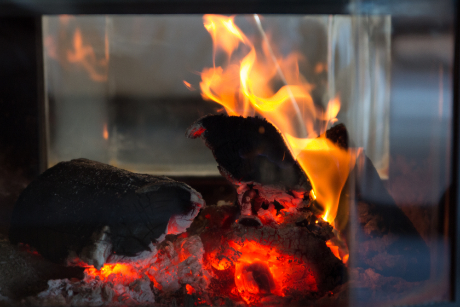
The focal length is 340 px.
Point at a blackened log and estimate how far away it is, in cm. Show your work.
Pixel: (100, 211)
Edge pixels: (13, 217), (204, 204)
Apparent span = √((204 − 13)² + (217 − 204)²) = 191 px
True span ≈ 20.0 cm
Depth = focal length × true span / apparent span = 340 × 20.0 / 191 = 35.6 cm
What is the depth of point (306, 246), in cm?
37.4
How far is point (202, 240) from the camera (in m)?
0.407
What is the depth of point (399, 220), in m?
0.379
